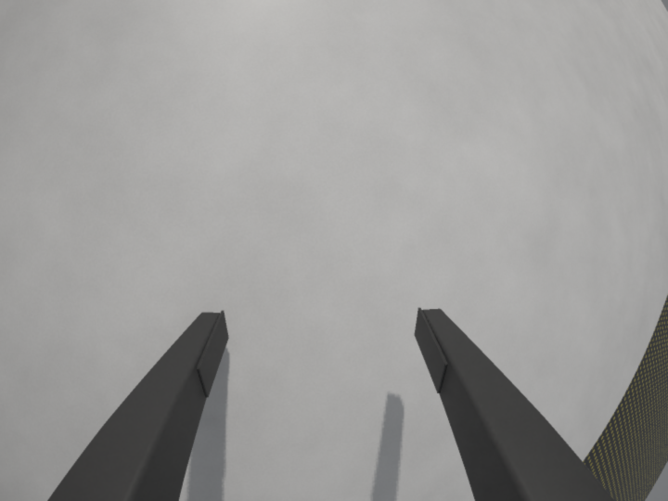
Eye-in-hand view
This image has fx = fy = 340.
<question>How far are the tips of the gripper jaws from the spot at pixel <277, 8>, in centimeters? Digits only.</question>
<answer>13.2</answer>
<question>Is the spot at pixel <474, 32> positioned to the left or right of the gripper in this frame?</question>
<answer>right</answer>
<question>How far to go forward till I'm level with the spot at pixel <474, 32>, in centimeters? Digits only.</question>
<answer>9.1</answer>
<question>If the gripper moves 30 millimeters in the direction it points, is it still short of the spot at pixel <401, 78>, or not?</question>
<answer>yes</answer>
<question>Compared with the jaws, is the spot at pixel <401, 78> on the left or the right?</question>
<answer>right</answer>
